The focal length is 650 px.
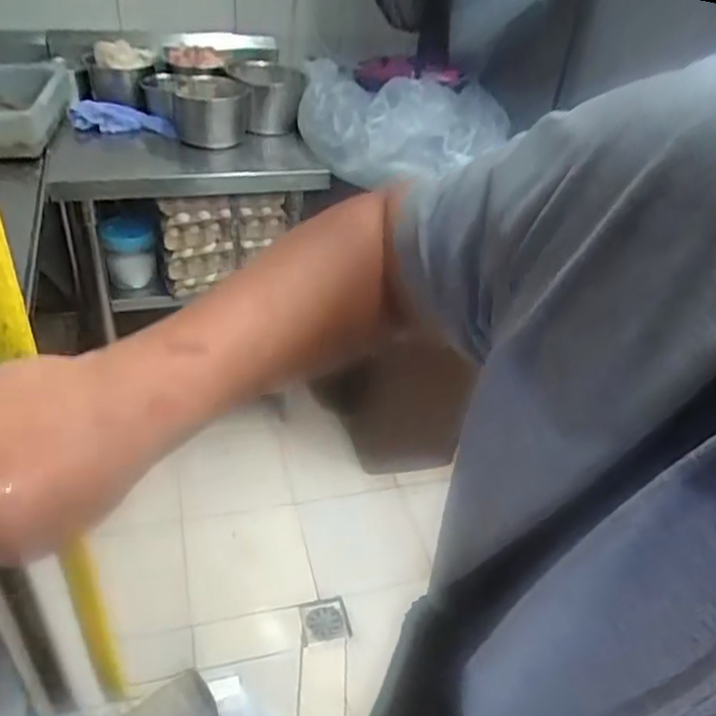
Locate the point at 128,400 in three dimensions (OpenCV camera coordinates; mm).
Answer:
(-98, 18, 278)

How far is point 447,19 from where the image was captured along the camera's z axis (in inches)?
55.25

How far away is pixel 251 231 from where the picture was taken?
1.586 meters

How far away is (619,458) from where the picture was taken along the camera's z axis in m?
0.216

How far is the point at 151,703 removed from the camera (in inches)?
21.35

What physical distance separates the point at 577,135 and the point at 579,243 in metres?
0.048

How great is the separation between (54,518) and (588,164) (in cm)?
25.4

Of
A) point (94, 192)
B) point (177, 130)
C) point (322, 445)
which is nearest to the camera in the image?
point (94, 192)

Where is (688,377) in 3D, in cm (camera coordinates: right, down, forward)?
(10.3, 0.6, 20.3)

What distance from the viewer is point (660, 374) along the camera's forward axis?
0.694 ft

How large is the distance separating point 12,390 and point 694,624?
25.2 cm

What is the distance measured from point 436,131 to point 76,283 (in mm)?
979

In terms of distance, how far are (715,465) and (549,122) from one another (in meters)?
0.164

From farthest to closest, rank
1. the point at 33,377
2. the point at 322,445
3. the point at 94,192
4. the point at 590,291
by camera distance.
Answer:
the point at 322,445, the point at 94,192, the point at 33,377, the point at 590,291

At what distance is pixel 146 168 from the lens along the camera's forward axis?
1.469 m

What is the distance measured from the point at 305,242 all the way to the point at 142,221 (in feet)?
4.106

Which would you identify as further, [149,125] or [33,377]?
[149,125]

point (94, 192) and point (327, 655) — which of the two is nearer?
point (94, 192)

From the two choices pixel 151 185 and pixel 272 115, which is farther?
pixel 272 115

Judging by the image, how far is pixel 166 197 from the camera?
1.450 meters

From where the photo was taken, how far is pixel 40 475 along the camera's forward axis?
0.262 m

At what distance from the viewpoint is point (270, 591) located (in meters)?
1.674

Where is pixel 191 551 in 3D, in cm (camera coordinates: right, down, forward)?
(-40.7, 47.2, 159.0)
